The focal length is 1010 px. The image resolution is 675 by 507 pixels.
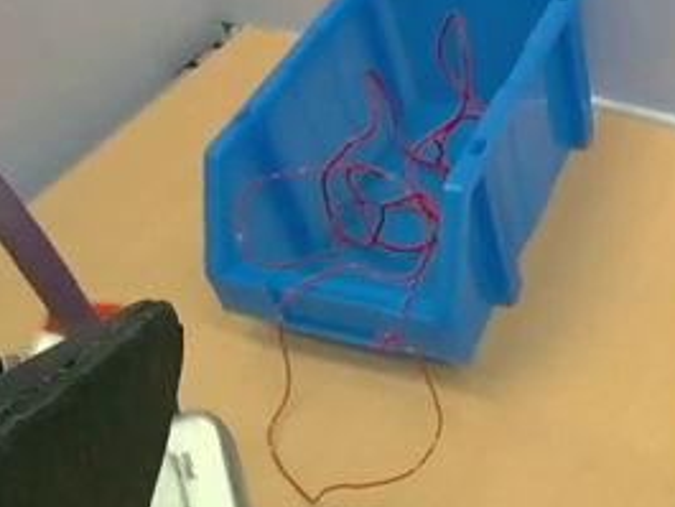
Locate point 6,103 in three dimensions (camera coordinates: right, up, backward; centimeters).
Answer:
(-24.2, 11.2, -77.4)

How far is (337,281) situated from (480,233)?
7.8cm

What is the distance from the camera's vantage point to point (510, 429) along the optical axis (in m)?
0.498

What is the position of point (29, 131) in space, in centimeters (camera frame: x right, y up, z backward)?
(-23.2, 9.4, -79.6)

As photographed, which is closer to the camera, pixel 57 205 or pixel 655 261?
pixel 655 261

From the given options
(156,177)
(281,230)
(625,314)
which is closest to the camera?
(625,314)

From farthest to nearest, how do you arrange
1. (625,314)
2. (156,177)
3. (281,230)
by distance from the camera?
1. (156,177)
2. (281,230)
3. (625,314)

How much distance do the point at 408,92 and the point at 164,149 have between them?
189 millimetres

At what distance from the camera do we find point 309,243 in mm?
613

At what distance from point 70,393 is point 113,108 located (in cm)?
76.0

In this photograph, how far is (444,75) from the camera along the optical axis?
67.1cm

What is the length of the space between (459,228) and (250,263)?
133mm

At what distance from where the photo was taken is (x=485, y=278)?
522 millimetres

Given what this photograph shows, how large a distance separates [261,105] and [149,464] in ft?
1.417

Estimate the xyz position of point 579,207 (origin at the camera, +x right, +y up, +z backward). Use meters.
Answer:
(0.145, 0.027, -0.592)

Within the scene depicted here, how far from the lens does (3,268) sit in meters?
0.701

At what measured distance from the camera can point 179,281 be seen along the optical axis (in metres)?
0.643

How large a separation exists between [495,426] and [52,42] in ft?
1.569

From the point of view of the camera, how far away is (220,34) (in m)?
0.905

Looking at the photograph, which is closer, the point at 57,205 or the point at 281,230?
the point at 281,230

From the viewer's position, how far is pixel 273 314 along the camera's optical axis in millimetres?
556

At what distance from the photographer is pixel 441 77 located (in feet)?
2.211
